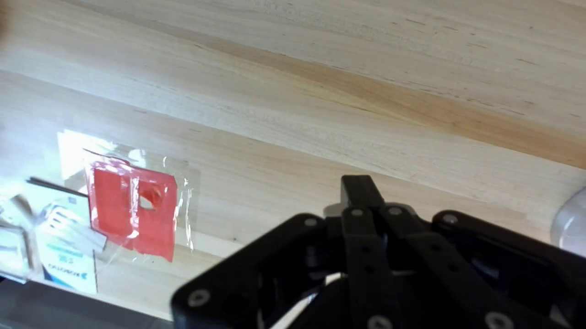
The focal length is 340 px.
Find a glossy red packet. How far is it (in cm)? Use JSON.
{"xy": [131, 191], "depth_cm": 45.3}
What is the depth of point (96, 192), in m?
0.464
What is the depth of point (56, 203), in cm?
48.1
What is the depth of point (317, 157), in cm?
38.2
